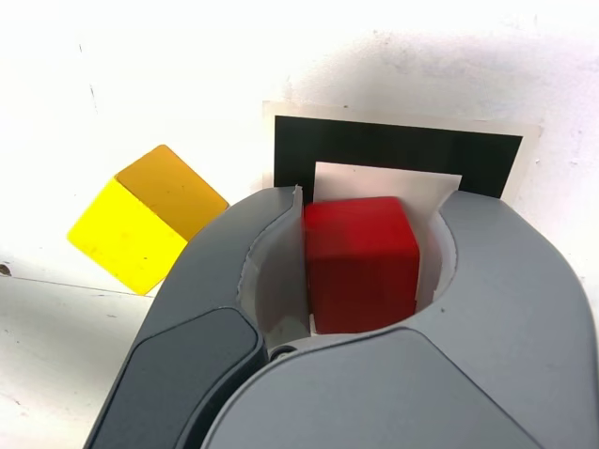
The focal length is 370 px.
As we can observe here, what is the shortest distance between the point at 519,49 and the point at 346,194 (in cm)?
8.2

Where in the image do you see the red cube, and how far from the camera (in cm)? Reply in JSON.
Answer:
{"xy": [361, 263], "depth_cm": 12.4}

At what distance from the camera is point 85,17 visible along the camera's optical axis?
0.14 meters

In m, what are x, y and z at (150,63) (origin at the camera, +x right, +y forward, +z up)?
(-0.059, 0.145, 0.064)

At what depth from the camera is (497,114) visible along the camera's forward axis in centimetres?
13.8

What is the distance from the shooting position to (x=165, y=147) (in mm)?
160

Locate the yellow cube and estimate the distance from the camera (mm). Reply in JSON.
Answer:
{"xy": [146, 217], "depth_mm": 134}

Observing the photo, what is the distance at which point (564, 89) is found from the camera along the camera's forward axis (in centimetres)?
13.1

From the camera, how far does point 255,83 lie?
5.66 inches

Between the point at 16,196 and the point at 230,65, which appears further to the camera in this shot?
the point at 16,196

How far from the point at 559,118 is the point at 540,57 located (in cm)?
2.4

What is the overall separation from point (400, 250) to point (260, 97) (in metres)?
0.08

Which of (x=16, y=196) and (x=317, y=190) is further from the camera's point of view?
(x=16, y=196)

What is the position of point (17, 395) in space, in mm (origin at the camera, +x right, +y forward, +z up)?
(-224, 288, -137)

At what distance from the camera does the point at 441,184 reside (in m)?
0.15

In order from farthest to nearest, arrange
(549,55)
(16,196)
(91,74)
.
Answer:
(16,196) > (91,74) > (549,55)

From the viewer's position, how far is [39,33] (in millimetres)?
145

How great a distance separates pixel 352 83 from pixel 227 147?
0.192 feet

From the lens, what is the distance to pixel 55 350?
25.1cm
